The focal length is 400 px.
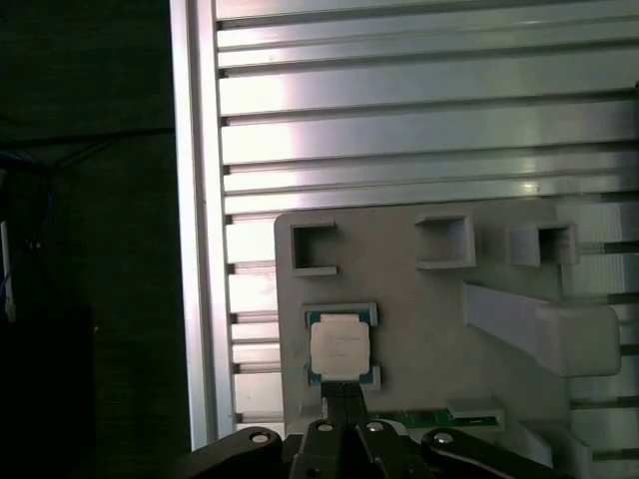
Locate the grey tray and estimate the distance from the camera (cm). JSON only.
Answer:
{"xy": [409, 298], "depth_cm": 30.5}

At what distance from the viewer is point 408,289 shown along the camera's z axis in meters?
0.305

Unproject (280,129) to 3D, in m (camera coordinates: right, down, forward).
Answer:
(-0.030, -0.092, 0.319)

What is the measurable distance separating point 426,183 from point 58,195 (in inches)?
49.33

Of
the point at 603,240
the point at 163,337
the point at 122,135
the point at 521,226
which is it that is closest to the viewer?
the point at 521,226

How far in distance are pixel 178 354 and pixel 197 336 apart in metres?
0.929

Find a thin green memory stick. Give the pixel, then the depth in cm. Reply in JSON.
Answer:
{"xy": [440, 417], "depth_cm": 28.9}

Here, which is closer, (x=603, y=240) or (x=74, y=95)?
(x=603, y=240)

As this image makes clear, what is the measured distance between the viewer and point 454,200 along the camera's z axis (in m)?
0.311

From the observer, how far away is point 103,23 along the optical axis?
1201 millimetres

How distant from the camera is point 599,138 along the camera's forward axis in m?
0.306

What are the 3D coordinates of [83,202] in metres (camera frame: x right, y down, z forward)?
(-0.712, -0.126, 1.195)

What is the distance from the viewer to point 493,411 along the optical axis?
0.277m

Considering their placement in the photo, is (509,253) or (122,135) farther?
(122,135)

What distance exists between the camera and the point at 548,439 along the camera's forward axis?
11.36 inches

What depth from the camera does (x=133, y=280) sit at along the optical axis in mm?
1175

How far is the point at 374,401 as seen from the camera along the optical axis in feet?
0.997

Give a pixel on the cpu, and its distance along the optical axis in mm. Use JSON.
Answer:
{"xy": [339, 346], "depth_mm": 291}

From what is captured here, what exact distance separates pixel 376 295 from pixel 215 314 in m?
0.130

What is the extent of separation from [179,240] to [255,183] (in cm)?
92.4
